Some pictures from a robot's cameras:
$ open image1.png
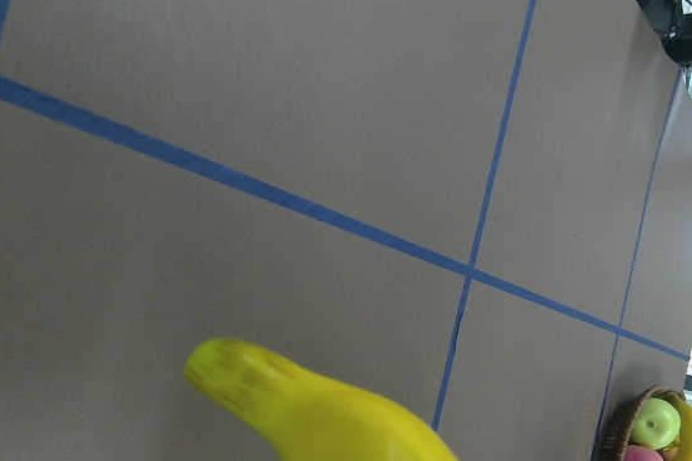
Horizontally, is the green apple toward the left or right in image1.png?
right

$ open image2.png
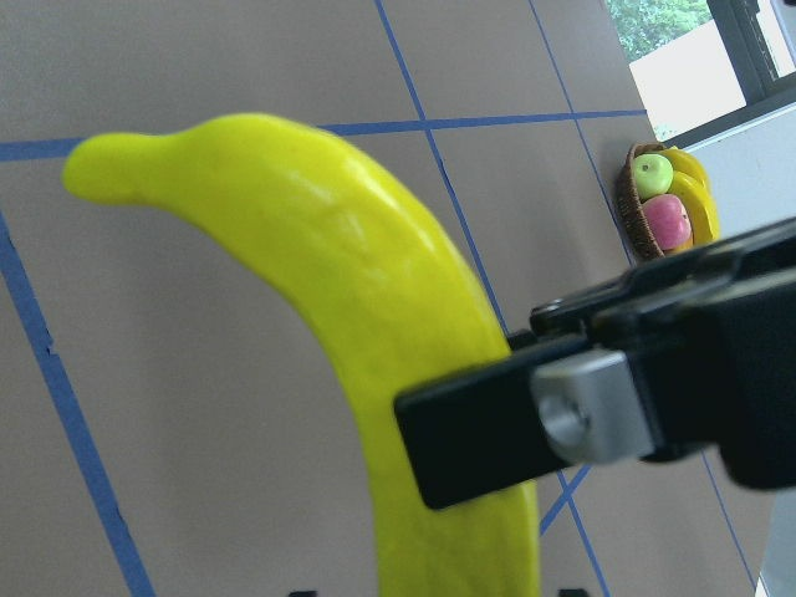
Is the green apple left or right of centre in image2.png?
right

